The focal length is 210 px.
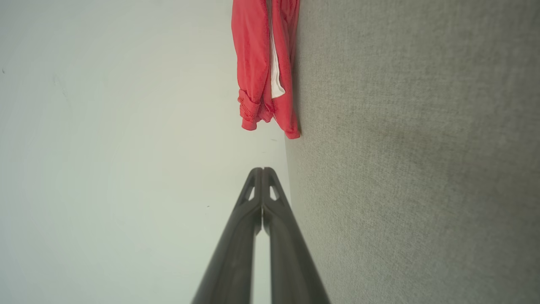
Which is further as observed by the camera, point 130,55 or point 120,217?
point 120,217

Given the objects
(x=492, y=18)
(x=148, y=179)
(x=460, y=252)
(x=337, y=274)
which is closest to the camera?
(x=492, y=18)

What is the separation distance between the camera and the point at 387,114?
14.3 cm

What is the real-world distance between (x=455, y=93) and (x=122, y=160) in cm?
64.7

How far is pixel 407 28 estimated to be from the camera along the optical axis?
0.116m

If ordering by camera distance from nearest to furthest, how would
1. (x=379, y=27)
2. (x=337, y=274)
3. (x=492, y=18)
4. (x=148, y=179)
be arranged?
(x=492, y=18) < (x=379, y=27) < (x=337, y=274) < (x=148, y=179)

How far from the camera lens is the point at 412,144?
0.419 feet

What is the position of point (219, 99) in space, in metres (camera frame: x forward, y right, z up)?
(0.526, -0.127, 0.127)

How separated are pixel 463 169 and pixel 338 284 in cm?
22.9

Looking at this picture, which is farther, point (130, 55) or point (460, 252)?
point (130, 55)

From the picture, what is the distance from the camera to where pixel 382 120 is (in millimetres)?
148

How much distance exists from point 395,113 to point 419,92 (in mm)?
22

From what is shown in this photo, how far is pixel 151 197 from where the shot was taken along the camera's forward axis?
59.0 centimetres

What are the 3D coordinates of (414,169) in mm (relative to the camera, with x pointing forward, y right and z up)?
(130, 91, -12)

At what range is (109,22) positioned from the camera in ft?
1.369

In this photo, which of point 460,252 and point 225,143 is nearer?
point 460,252

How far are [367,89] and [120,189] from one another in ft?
2.133

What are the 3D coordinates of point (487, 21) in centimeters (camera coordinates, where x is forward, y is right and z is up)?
(7.9, 8.8, 5.2)

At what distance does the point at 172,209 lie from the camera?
24.08 inches

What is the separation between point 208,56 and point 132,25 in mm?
162

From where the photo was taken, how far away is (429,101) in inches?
4.42

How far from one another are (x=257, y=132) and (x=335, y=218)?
373mm

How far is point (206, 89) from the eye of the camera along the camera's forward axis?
1.672 ft
